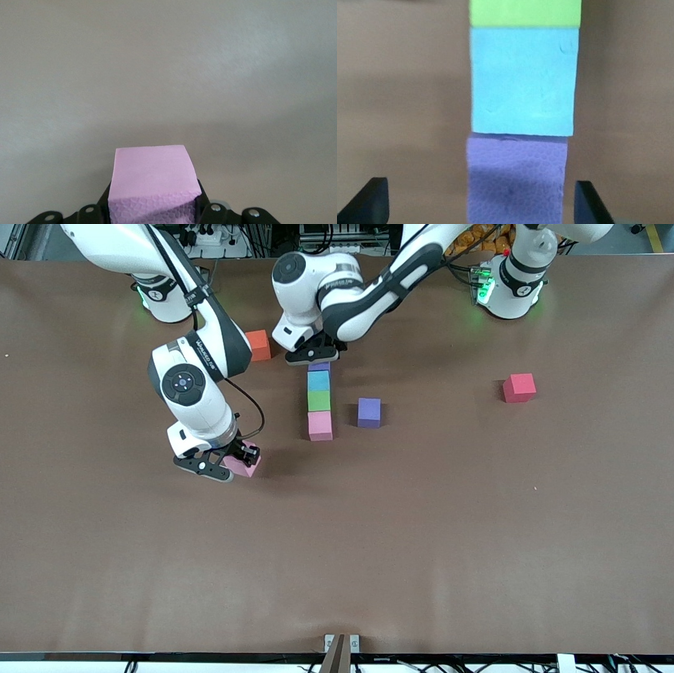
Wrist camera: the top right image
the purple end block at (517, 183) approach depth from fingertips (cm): 1.9
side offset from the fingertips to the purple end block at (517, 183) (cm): right by 1.9
